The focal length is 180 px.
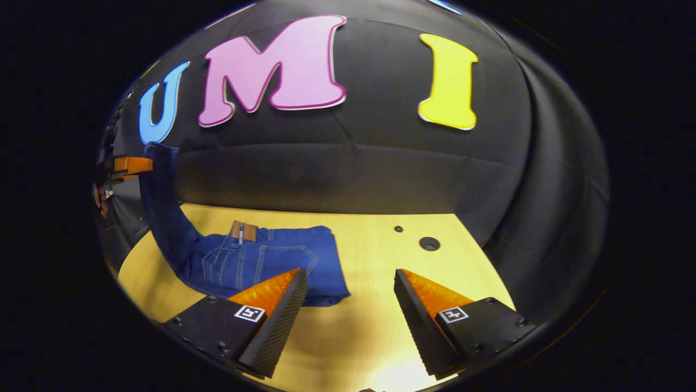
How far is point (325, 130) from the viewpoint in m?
0.349

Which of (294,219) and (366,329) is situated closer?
(366,329)

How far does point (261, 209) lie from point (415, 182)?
0.478 m

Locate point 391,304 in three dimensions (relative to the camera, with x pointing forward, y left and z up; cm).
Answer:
(25.3, -7.6, -21.0)

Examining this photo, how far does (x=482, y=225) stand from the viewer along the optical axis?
1.631ft

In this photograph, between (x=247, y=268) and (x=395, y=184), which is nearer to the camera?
(x=247, y=268)

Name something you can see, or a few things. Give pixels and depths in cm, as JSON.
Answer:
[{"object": "black cloth wall", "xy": [353, 174], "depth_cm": 42.6}, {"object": "blue jeans", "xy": [261, 264], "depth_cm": 30.6}, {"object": "wooden table", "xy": [380, 261], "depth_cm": 35.4}]

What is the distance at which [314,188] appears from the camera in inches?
18.01

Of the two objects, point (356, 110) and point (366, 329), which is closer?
point (366, 329)

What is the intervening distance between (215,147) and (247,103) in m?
0.179

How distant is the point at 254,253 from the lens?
0.325 meters

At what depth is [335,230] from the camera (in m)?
0.457

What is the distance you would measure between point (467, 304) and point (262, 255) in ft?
1.206

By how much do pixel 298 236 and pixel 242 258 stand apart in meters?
0.146

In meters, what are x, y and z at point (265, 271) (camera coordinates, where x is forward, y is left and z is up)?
(0.293, 0.166, -0.160)

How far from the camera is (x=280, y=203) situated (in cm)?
50.1

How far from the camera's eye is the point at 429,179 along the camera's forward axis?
1.395 ft

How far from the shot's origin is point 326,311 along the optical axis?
0.246m
